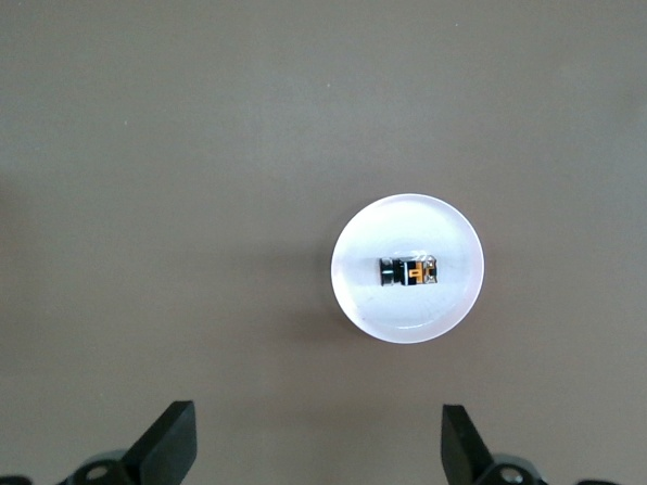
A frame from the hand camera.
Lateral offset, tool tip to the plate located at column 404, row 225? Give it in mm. right 80
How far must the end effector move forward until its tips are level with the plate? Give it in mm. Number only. 359
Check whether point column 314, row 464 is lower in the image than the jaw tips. yes
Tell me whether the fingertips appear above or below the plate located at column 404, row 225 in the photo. below
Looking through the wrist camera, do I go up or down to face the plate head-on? up
